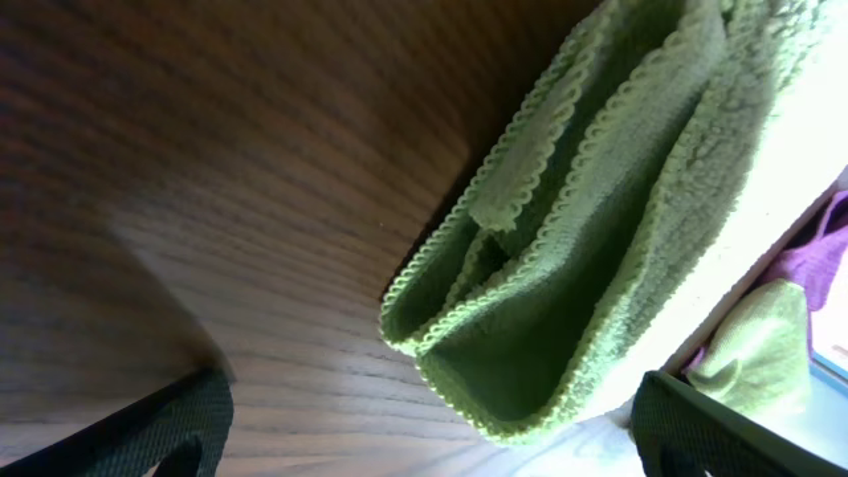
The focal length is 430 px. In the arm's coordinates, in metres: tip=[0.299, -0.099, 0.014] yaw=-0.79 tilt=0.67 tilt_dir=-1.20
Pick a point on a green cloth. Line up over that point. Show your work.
Green cloth: at (531, 292)
Where the gripper would land: (381, 336)
Offset right in the picture: about 0.029 m
Offset up in the picture: about 0.015 m
Picture right, in the arm's axes = (cos(yaw), sin(yaw)) = (cos(-0.79), sin(-0.79)) = (0.704, -0.710)
Picture up, in the arm's axes = (-sin(yaw), cos(yaw)) = (0.710, 0.704)
Move = offset right * picture right + offset up * picture up = 0.029 * (0.704, -0.710) + 0.015 * (0.710, 0.704) = (0.031, -0.010) m
Goal = tip + move = (0.299, -0.099) + (0.031, -0.010) = (0.330, -0.109) m
Length of the move = sqrt(0.031^2 + (-0.010)^2) = 0.033 m
Lined up to begin with (within 0.02 m)? 0.033 >= 0.02, so no
